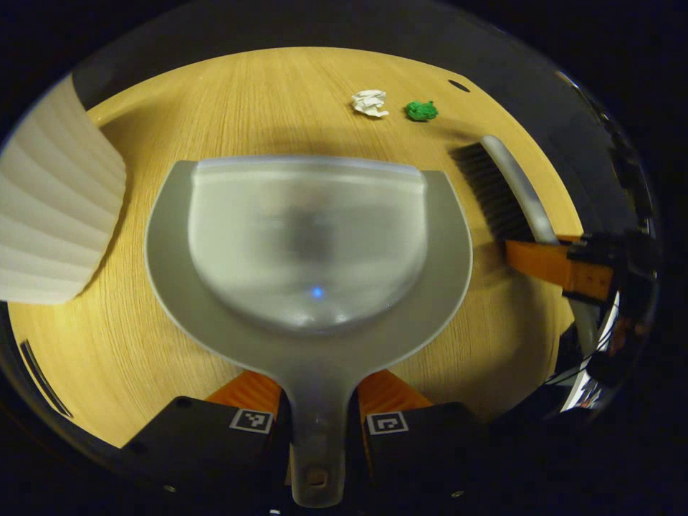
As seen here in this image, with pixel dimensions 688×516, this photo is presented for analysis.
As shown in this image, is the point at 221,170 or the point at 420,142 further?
the point at 420,142

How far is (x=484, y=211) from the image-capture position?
0.715 ft

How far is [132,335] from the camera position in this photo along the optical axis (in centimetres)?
11.2

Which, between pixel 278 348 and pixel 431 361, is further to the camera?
pixel 431 361

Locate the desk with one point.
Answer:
(261, 100)

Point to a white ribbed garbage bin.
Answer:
(49,221)

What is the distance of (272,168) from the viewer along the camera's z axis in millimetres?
151

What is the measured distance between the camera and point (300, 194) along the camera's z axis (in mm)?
158

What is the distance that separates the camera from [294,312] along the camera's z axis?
0.14 meters

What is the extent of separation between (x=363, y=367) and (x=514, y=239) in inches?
8.41

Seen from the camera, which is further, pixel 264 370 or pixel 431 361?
pixel 431 361

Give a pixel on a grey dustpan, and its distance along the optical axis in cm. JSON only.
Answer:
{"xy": [306, 236], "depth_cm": 15.5}

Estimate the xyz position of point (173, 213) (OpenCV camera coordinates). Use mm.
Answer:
(-116, -36, 123)

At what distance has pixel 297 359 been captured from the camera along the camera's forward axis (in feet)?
0.36

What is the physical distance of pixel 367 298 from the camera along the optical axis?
15.3 centimetres

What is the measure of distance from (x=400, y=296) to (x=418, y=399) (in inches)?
3.37

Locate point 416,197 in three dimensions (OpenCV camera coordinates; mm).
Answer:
(60, -56, 177)

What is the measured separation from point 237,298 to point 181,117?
25.3 centimetres

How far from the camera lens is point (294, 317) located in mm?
140

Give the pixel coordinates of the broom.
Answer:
(503, 193)

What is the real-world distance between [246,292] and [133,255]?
0.11 meters
